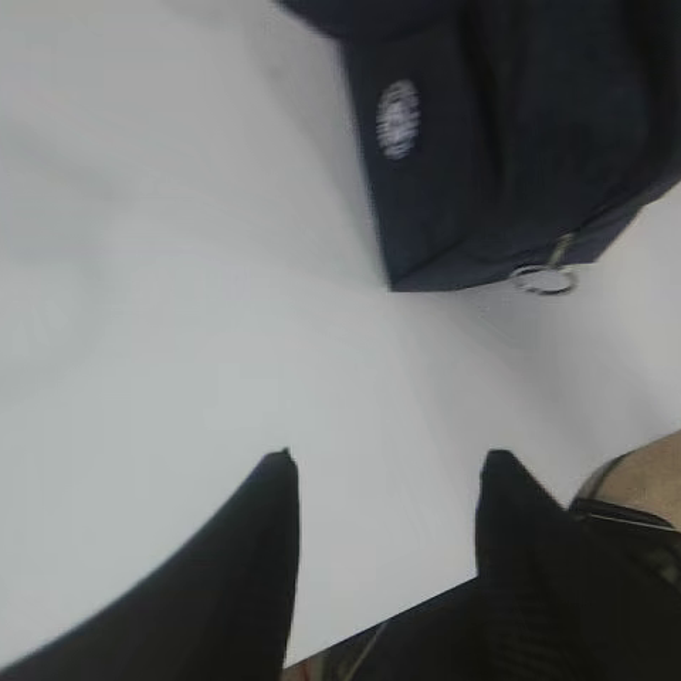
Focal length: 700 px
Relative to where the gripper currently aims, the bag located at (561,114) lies 0.061 m right and 0.054 m up.
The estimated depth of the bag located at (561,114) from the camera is 0.244 m.
